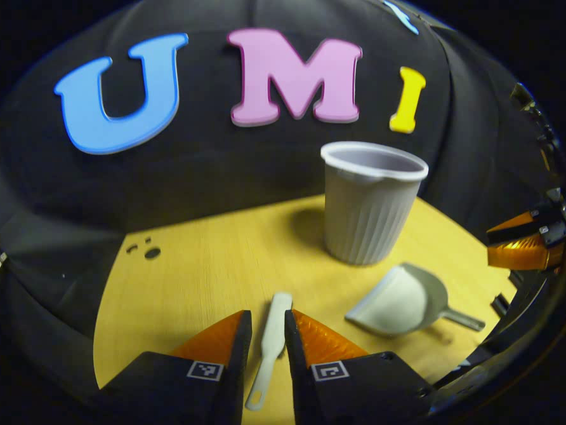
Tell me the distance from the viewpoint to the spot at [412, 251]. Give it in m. I'd estimate 0.438 meters.
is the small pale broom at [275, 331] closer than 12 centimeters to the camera no
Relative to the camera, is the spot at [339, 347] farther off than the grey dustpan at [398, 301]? no
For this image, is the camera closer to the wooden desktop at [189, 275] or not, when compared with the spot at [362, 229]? no
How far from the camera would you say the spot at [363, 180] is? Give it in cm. Approximately 27.2 centimeters.
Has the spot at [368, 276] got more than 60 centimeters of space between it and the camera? no
